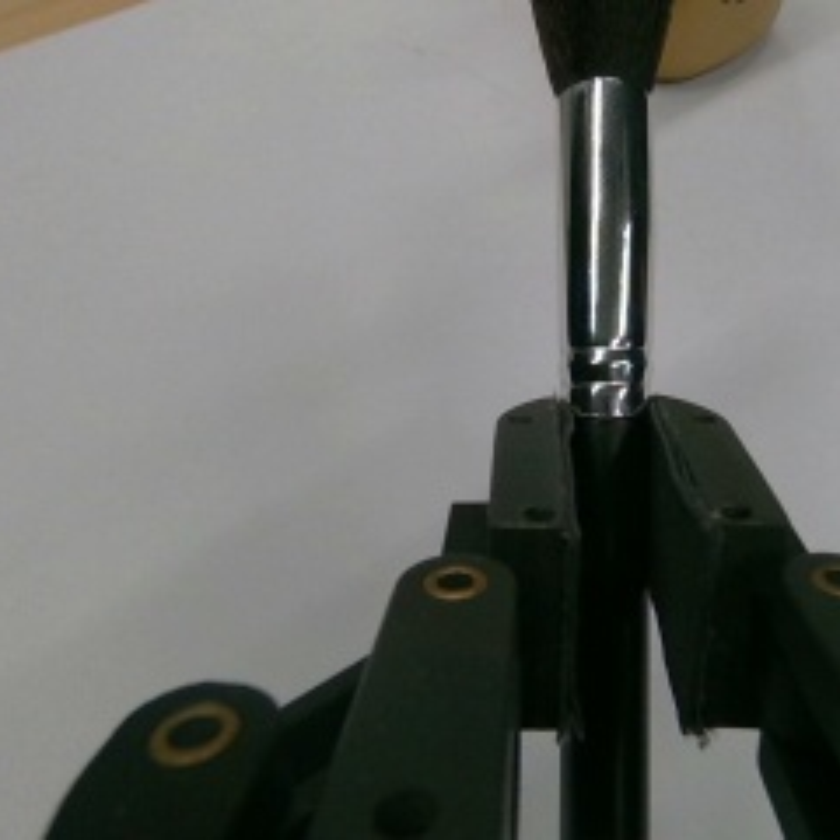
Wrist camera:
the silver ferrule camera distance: 8.7 cm
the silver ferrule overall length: 3.9 cm
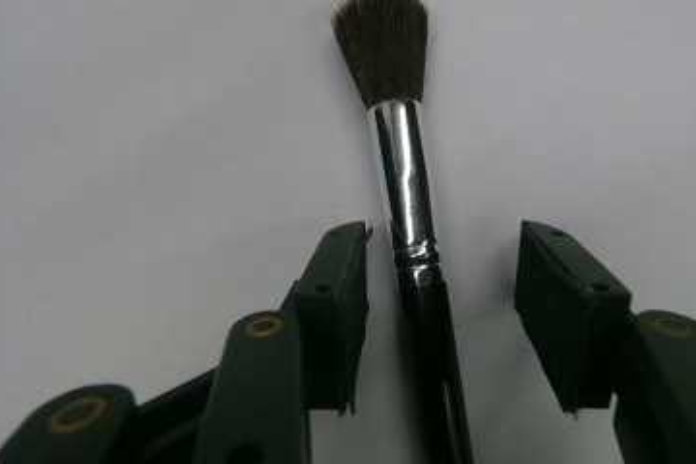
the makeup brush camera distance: 10.6 cm
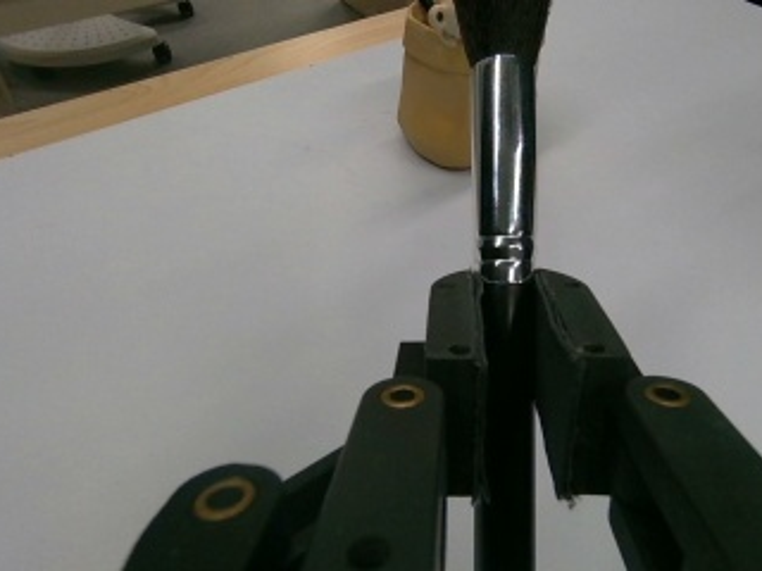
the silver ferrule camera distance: 8.9 cm
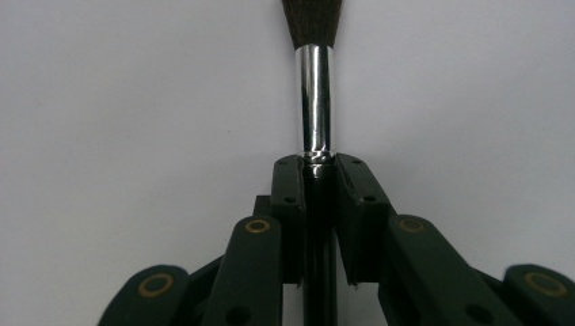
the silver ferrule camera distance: 9.0 cm
